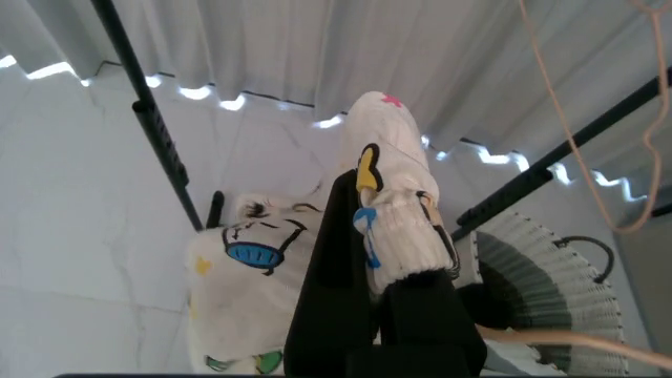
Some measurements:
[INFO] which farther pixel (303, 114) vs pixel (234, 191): pixel (303, 114)
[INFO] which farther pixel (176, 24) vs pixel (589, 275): pixel (176, 24)
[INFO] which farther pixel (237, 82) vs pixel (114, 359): pixel (237, 82)
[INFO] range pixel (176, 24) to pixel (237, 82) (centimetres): 29.3
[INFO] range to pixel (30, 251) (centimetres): 105.6
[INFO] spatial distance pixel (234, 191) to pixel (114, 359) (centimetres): 62.4
